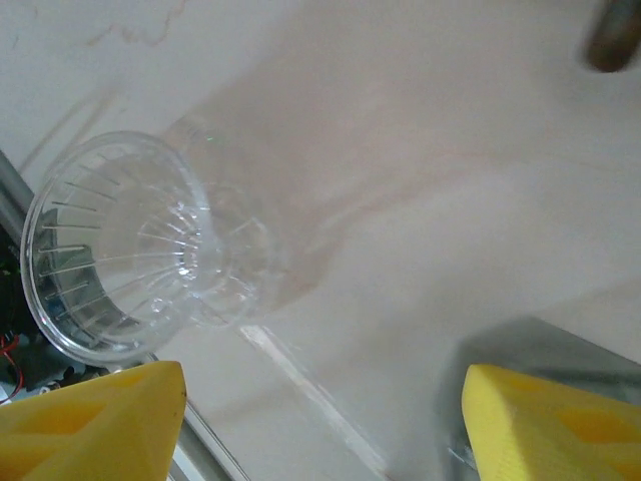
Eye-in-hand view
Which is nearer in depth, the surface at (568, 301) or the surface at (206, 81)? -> surface at (568, 301)
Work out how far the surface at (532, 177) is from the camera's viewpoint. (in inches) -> 8
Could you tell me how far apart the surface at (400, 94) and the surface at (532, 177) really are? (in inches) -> 3
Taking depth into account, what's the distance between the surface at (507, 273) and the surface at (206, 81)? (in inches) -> 9
